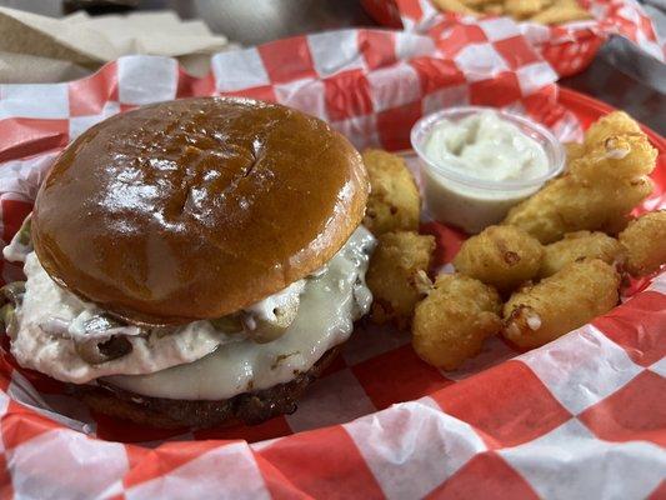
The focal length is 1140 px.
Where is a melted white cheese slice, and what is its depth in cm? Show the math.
Location: (284, 351)
Edge pixels: (141, 394), (364, 284)
Size in the image = sqrt((364 - 141)^2 + (394 - 284)^2) = 249 px
Physical size ≈ 8.5 cm
Depth = focal length * physical size / size in the image = 1140 * 8.5 / 249 = 38.9 cm
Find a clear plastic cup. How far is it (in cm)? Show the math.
Location: (472, 190)
Edge pixels: (424, 186), (565, 155)
Size in the image = sqrt((565 - 424)^2 + (186 - 155)^2) = 144 px
Physical size ≈ 6.1 cm
Depth = focal length * physical size / size in the image = 1140 * 6.1 / 144 = 48.3 cm
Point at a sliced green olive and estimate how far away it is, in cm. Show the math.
Location: (104, 349)
Edge pixels: (76, 353), (131, 346)
Size in the image = sqrt((131 - 76)^2 + (353 - 346)^2) = 55 px
Physical size ≈ 1.8 cm
Depth = focal length * physical size / size in the image = 1140 * 1.8 / 55 = 37.3 cm
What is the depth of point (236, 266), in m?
0.361
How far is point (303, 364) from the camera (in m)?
0.387
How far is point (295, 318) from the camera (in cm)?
39.2
